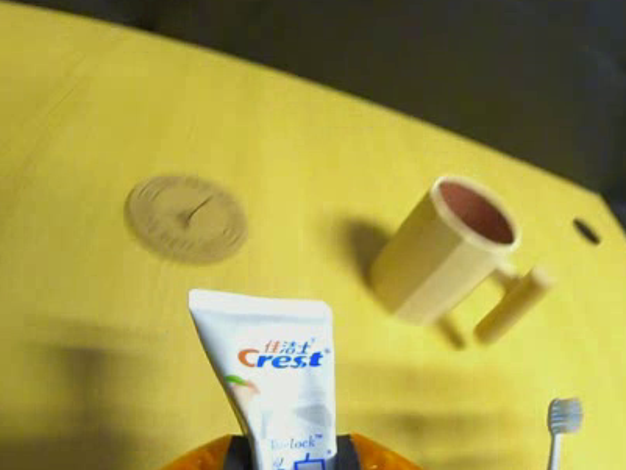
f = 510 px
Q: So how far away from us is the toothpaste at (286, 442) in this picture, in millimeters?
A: 124
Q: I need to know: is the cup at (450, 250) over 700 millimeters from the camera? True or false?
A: false
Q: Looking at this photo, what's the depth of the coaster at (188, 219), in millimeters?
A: 366
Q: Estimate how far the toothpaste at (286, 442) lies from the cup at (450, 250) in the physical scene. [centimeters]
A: 23.4
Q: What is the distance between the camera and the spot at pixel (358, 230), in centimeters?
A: 44.8
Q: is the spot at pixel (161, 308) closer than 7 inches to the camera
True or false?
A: false
